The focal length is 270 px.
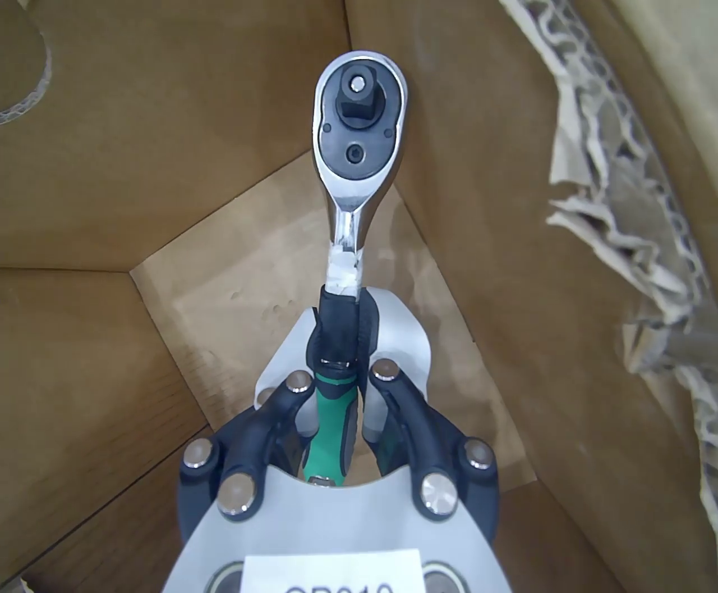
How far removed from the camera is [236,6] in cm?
9.3

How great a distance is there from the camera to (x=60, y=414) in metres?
0.148

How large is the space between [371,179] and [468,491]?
0.092 metres

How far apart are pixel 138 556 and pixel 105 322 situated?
154 millimetres

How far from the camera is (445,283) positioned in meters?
0.189

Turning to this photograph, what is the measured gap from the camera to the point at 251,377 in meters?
0.214

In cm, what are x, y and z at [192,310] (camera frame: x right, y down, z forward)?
(-13.0, 1.3, 21.7)

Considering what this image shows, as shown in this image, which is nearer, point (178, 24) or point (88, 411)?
point (178, 24)

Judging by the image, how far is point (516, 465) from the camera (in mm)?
191

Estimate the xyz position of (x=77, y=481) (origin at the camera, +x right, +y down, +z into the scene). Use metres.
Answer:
(-0.151, 0.101, 0.136)

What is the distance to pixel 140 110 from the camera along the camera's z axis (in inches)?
4.43

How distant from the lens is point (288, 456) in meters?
0.079

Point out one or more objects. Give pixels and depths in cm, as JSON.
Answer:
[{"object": "ratchet wrench", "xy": [360, 117], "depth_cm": 8.5}, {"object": "white sticker", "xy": [336, 573], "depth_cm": 4.6}]

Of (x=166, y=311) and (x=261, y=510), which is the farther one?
(x=166, y=311)

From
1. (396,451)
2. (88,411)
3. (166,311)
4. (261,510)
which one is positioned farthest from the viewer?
(166,311)

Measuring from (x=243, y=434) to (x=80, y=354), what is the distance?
0.612 ft

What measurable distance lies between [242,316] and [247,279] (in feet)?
0.094

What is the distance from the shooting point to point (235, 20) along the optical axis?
3.85 inches
